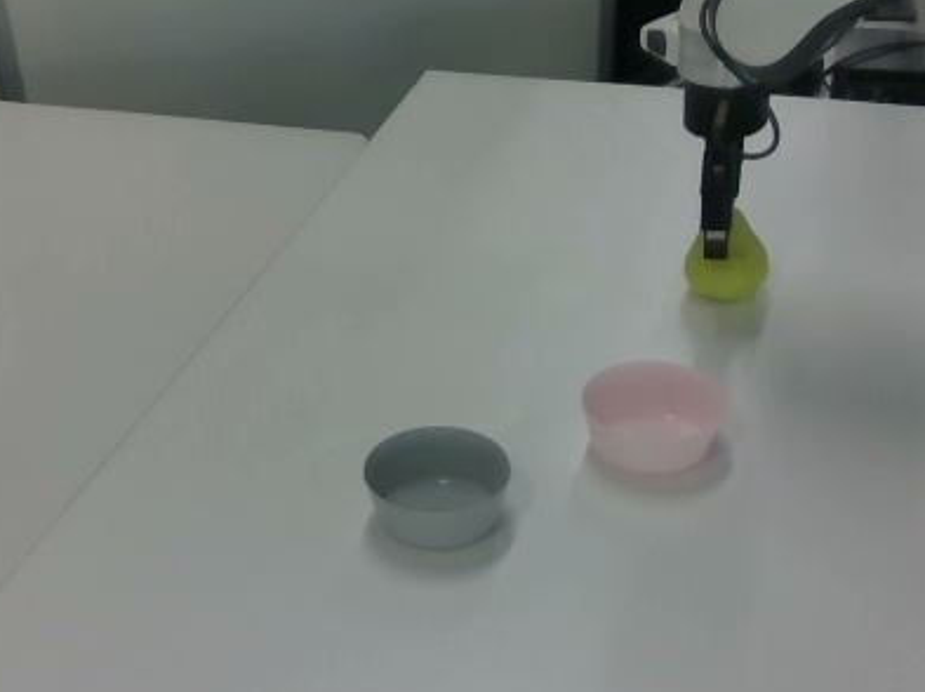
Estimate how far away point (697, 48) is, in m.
1.230
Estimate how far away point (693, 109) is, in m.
1.277
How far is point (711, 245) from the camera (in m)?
1.326
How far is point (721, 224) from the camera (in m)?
1.293
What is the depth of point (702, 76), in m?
1.242
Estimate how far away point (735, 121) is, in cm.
126.5
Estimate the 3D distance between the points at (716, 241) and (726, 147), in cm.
8.8
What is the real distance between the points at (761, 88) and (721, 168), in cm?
7.5
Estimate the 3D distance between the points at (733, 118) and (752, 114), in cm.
1.8
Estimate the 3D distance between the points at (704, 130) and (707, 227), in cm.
8.5
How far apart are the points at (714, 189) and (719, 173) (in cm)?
1.5
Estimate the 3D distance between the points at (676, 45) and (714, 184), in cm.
12.6
